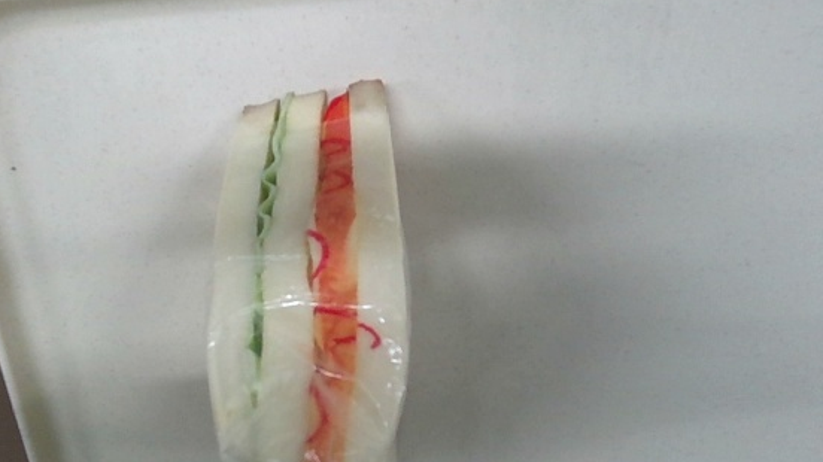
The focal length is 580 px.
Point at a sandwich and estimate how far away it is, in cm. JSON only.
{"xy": [310, 319], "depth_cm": 13.6}
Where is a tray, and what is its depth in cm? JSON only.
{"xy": [585, 212], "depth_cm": 20.1}
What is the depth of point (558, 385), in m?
0.222
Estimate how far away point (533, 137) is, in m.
0.193
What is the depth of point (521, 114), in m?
0.190
